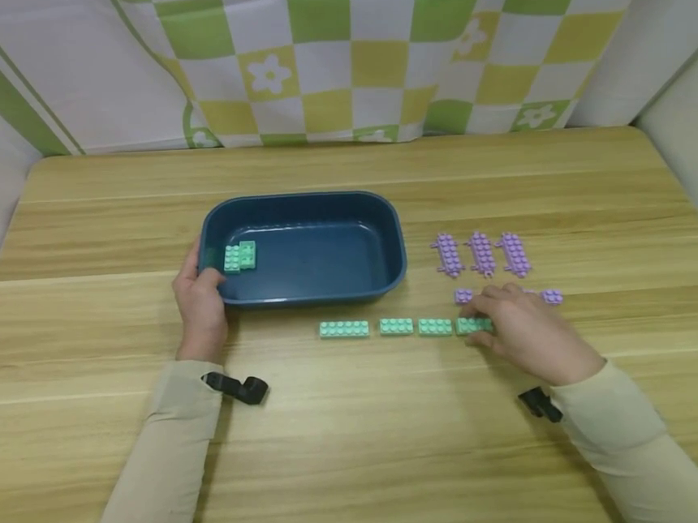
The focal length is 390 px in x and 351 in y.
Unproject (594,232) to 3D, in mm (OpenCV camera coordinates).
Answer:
(348, -46, 575)

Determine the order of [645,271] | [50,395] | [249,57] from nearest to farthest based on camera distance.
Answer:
[50,395], [249,57], [645,271]

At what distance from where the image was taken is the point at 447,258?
52.7cm

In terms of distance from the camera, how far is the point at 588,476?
16.63 inches

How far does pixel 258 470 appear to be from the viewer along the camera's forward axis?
0.409m

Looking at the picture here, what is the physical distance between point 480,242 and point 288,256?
10.31 inches

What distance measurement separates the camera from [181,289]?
0.426 meters

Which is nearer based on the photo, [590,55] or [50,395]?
[50,395]

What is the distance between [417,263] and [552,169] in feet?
0.977

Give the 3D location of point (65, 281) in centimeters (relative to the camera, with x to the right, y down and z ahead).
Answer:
(-37.2, 2.9, 49.6)

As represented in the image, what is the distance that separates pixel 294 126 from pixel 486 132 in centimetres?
32.2

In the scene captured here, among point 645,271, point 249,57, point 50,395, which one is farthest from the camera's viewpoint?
point 645,271

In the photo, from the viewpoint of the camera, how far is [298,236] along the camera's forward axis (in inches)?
21.02

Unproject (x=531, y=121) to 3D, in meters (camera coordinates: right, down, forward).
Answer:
(0.297, -0.252, 0.653)

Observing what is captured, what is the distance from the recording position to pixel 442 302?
509 mm

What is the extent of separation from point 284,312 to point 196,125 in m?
0.359

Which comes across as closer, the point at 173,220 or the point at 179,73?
the point at 179,73

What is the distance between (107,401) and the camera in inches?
16.96

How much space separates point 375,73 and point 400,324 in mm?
369

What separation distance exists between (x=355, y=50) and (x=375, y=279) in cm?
33.0

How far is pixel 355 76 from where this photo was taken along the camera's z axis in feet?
1.757

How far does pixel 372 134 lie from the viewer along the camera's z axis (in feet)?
2.051

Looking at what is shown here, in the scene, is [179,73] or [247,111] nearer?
[179,73]
